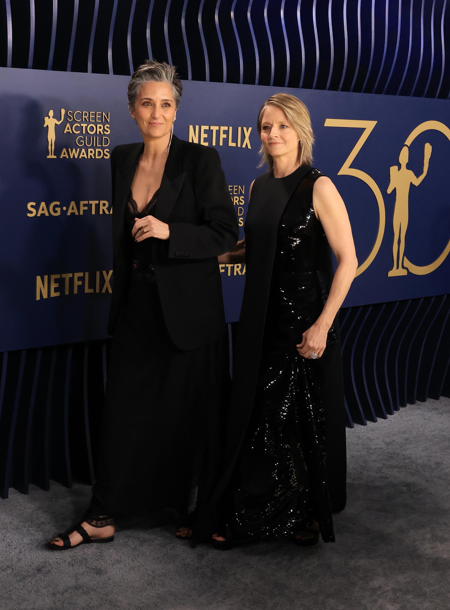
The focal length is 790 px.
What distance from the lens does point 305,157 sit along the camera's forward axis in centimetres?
307

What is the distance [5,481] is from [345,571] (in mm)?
1615

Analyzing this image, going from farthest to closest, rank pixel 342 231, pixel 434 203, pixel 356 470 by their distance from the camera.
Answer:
pixel 434 203
pixel 356 470
pixel 342 231

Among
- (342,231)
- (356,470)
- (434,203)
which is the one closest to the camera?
(342,231)

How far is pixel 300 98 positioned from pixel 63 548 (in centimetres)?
254

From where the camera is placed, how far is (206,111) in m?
3.82

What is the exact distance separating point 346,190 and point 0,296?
207 cm

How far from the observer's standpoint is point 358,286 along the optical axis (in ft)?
15.3

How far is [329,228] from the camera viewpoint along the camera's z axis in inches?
118

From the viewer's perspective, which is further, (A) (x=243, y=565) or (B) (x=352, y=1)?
(B) (x=352, y=1)

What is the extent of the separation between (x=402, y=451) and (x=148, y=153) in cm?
235

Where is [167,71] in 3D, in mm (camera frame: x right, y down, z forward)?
(-217, -881, 2990)

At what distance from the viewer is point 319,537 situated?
11.3ft

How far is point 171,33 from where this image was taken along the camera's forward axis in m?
3.86

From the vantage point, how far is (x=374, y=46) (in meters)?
4.66

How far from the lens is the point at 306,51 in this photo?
170 inches

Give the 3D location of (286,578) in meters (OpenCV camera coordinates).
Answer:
(0.24, 1.05, 3.04)

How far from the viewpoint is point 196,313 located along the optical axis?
10.1 feet

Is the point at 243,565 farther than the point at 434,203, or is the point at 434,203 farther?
the point at 434,203

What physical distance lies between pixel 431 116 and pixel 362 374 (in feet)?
5.42

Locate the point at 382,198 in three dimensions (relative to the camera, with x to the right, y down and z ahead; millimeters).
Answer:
(935, -632, 4694)

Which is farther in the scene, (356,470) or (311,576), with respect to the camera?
(356,470)

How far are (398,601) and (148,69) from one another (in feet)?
7.13
